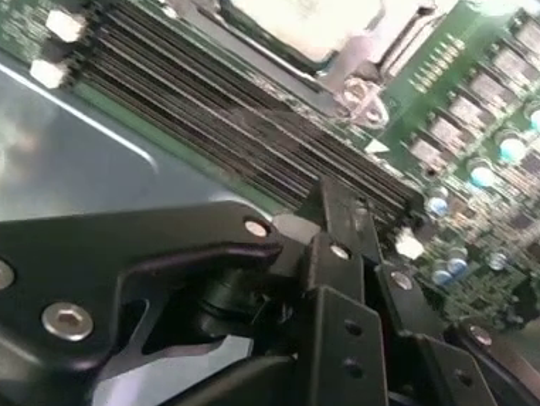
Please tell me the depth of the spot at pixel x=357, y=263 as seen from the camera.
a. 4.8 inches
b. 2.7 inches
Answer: a.
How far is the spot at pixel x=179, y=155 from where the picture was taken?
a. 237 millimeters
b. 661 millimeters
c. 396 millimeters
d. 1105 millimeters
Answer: a.
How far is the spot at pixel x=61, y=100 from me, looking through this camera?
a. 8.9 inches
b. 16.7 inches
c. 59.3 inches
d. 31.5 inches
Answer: a.
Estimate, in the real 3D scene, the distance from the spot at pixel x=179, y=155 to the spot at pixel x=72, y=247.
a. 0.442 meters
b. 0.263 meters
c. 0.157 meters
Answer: c.
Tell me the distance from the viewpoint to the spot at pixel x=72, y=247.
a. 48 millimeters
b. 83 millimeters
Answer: b.
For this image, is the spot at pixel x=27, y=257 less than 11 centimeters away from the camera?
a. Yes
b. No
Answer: a.
